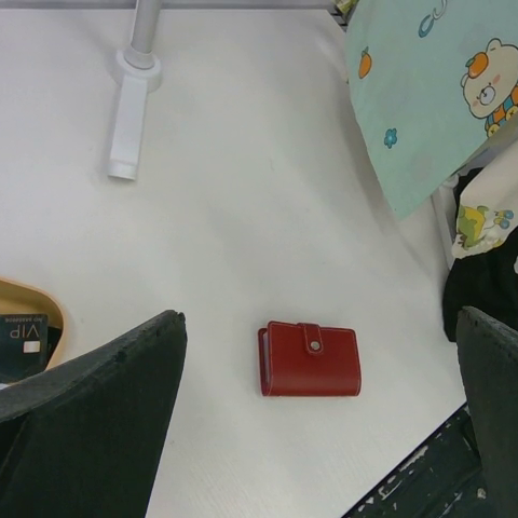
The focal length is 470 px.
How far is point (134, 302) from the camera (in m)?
0.458
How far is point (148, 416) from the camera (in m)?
0.115
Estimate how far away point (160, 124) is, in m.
0.580
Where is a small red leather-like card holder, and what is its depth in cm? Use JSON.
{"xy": [307, 353], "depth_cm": 48.2}
